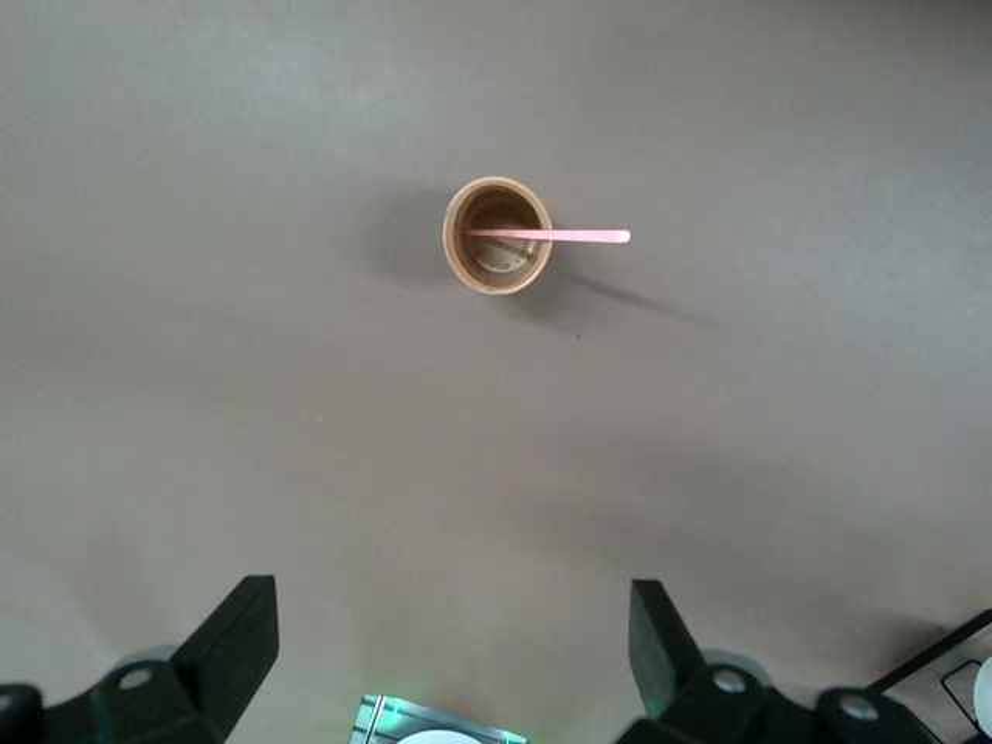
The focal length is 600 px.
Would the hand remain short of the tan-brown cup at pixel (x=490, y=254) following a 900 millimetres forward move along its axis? No
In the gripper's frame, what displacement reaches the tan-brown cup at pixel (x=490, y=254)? Right by 6 millimetres; up by 123 millimetres; forward by 400 millimetres
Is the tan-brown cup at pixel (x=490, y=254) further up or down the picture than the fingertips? Up
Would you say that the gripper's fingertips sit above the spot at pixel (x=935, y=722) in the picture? Yes
